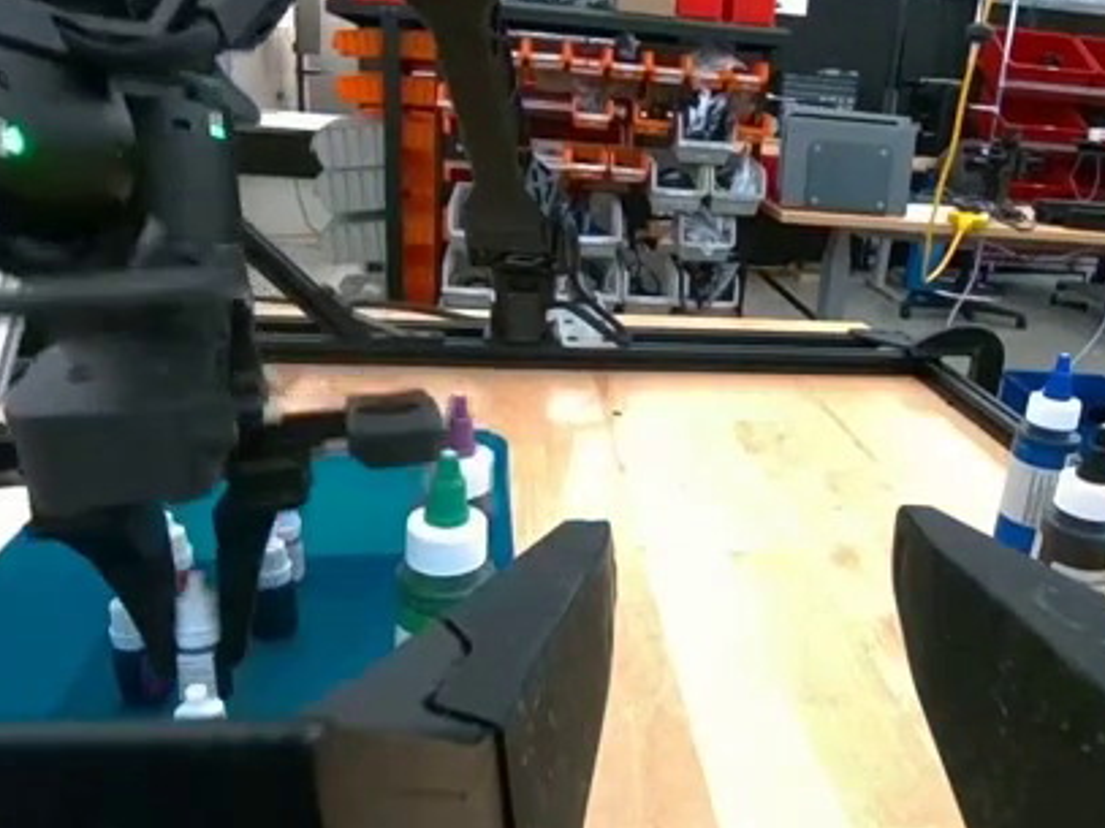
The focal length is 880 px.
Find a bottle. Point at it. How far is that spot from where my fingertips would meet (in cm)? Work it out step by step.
Where the fingertips would meet: pixel (754, 539), depth ≈ 10.9 cm
Bottle: pixel (446, 566), depth ≈ 29.3 cm
Forward = object depth - fingertip depth = 29.3 - 10.9 = 18.4 cm
Right of the fingertips ≈ -8.5 cm
Down from the fingertips ≈ 4.0 cm
Straight-line distance = √(forward² + right² + down²) = √(18.4² + (-8.5)² + 4.0²) = 20.7 cm
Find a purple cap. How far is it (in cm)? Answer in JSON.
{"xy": [460, 441], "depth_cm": 32.5}
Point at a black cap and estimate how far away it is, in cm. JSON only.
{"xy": [1098, 454], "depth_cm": 38.3}
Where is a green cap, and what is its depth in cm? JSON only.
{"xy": [446, 495], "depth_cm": 29.5}
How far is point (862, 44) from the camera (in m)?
4.017
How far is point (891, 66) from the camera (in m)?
4.040
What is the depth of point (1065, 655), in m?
0.068
